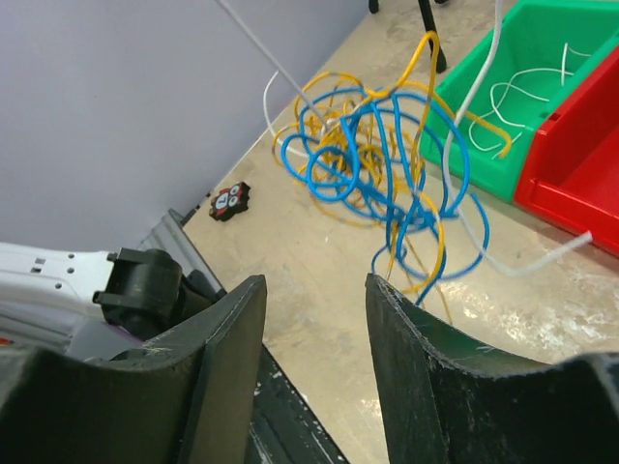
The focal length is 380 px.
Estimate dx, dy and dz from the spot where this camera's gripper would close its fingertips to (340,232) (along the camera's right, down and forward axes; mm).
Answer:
(30, -24, 317)

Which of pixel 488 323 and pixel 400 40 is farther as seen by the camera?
pixel 400 40

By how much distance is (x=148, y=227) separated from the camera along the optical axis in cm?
70.3

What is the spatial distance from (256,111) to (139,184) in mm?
249

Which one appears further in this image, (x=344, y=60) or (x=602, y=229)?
(x=344, y=60)

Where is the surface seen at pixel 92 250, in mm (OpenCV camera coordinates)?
(-395, 23, 663)

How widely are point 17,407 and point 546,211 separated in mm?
354

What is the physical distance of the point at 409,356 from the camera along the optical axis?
8.0cm

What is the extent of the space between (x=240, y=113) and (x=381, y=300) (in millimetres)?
657

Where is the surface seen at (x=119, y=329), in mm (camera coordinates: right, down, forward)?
(-213, 98, 406)

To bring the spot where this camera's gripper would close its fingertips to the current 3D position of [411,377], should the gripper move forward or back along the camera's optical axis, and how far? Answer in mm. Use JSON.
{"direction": "back", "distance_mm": 72}

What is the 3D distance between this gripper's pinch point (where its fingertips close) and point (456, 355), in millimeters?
84

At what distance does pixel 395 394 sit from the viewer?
9.4cm

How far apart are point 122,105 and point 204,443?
642 millimetres

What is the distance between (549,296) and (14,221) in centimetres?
71.5

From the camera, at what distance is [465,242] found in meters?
0.373

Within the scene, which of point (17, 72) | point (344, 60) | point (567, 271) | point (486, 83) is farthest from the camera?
point (344, 60)

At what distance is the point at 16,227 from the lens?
58.5 cm

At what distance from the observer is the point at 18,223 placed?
1.919ft

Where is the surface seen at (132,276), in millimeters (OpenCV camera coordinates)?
(-191, 40, 390)

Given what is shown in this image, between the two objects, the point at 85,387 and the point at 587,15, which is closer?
the point at 85,387

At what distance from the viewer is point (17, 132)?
0.535 meters

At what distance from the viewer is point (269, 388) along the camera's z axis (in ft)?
1.337

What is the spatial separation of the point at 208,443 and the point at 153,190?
2.203ft

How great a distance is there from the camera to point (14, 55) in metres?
0.499

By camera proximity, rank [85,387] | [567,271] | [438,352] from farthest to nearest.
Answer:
[567,271], [438,352], [85,387]

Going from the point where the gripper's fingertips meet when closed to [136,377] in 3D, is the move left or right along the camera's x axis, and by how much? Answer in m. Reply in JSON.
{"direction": "left", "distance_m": 0.020}
